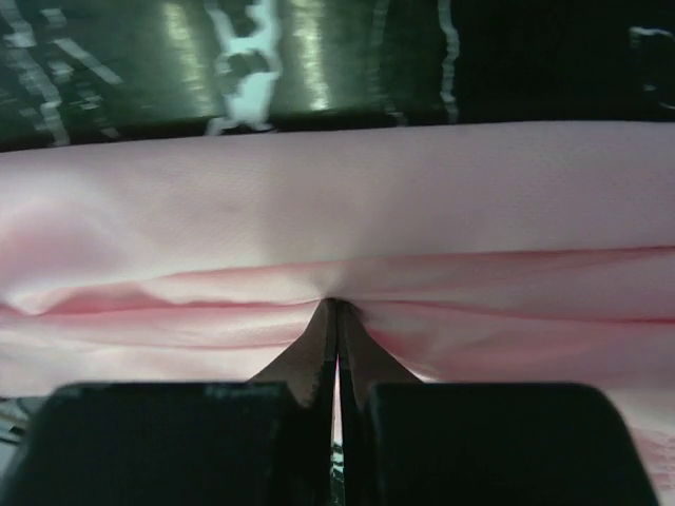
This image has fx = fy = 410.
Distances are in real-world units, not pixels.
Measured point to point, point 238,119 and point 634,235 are 0.106 m apart.
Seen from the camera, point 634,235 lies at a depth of 0.100 m.
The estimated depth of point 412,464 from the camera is 0.031 m.
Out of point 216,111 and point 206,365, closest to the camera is point 216,111.
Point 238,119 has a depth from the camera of 0.113 m.
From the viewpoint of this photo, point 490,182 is 0.101 m away.
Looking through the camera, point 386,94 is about 0.096 m away.
